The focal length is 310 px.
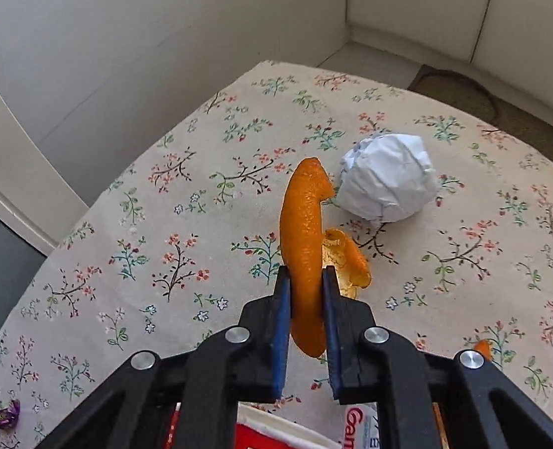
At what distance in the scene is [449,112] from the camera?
0.928 ft

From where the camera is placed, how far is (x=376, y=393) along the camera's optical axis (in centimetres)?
6.6

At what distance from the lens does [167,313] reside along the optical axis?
9.00 inches

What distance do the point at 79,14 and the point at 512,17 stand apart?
0.865 meters

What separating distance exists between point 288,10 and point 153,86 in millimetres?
366

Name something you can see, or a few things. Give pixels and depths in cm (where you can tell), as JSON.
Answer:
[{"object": "small purple candy wrapper", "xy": [4, 412]}, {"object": "long orange peel", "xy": [305, 231], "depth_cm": 11.5}, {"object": "crumpled white paper ball", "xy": [387, 176], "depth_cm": 19.2}, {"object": "table", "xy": [164, 221], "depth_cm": 27.2}]

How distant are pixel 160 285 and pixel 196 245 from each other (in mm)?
46

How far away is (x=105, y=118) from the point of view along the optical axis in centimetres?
38.8

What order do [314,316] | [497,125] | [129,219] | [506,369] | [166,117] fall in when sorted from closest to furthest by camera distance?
[314,316]
[506,369]
[129,219]
[166,117]
[497,125]

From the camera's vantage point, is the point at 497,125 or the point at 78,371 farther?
the point at 497,125

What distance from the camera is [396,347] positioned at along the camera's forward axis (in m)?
0.072

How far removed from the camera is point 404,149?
0.629 ft

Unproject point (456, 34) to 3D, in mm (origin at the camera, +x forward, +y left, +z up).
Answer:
(585, -462, 496)

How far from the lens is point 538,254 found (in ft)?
0.668

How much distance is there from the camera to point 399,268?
22.0 centimetres

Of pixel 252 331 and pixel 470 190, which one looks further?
pixel 470 190

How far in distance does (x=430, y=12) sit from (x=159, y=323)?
34.41 inches

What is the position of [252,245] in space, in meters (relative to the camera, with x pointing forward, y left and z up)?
(0.249, 0.019, -0.017)
